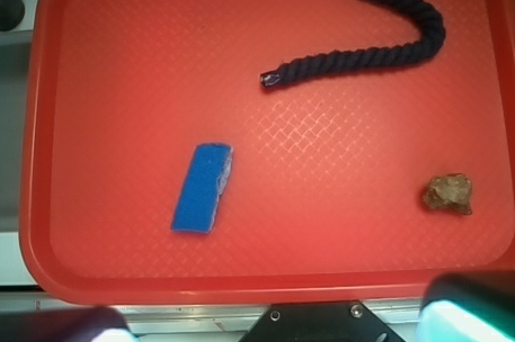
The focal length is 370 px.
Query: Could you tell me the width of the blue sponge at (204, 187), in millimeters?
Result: 29 mm
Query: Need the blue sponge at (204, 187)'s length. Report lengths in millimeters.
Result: Maybe 69 mm.
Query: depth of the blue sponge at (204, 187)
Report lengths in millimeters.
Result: It's roughly 273 mm from the lens.
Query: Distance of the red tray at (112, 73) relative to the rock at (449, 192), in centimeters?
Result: I get 28 cm.
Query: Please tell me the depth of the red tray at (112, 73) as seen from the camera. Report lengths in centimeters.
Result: I'd say 30 cm.
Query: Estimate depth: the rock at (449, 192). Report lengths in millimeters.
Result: It's about 265 mm away.
